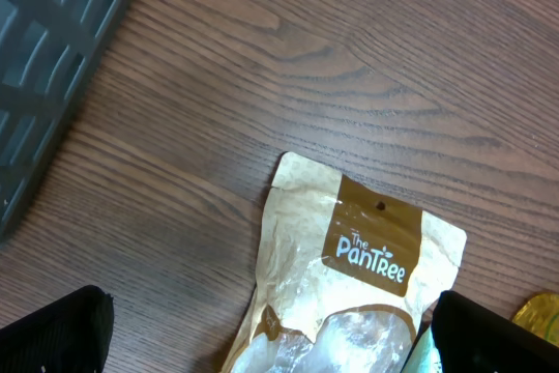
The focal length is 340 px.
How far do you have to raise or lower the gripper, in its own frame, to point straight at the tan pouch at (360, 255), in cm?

6.2 cm down

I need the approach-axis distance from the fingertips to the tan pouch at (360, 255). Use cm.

around 10.4 cm

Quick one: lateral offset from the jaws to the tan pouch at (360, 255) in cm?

6.0 cm to the right

